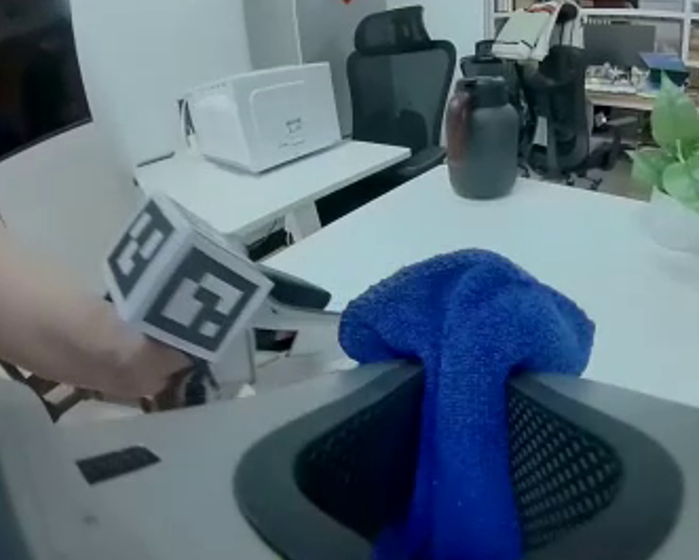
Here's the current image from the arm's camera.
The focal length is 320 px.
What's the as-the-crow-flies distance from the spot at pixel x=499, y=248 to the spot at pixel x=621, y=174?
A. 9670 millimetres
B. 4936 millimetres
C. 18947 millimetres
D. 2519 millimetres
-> D
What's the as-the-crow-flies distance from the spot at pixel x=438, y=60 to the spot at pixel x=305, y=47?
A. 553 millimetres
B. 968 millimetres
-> A
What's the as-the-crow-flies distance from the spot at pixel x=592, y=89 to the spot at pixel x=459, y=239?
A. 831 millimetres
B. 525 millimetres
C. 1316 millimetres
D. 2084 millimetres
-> D
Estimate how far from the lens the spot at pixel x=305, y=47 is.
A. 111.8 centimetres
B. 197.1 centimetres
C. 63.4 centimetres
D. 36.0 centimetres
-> A
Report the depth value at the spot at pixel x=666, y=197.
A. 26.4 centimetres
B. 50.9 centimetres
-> A
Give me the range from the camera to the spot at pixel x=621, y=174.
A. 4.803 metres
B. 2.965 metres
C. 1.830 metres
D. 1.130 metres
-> C
